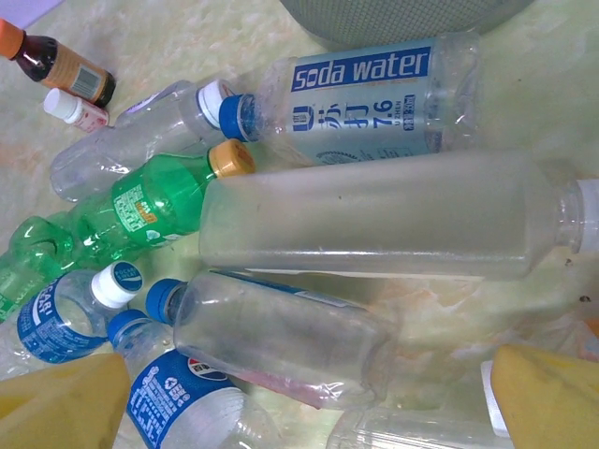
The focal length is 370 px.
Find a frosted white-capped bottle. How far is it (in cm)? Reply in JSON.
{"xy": [483, 214], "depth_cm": 14.7}
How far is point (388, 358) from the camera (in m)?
0.195
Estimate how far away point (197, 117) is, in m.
0.259
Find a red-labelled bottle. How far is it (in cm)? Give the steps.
Location: (49, 63)
Edge pixels: (44, 84), (61, 45)
Apparent size = √((61 − 44)² + (84 − 45)²) = 43 px
Real size ≈ 4.0 cm
Distance = focal length × real size ÷ apparent size = 370 × 4.0 ÷ 43 = 34.4 cm
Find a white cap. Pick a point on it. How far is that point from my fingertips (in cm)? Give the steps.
Where the fingertips would meet: at (309, 367), depth ≈ 9.3 cm
White cap: at (117, 284), depth ≈ 26.0 cm
Forward = object depth − fingertip depth = 26.0 − 9.3 = 16.7 cm
Right of the fingertips ≈ -13.4 cm
Down from the fingertips ≈ 0.6 cm
Distance = √(forward² + right² + down²) = √(16.7² + (-13.4)² + 0.6²) = 21.4 cm
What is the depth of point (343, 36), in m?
0.219
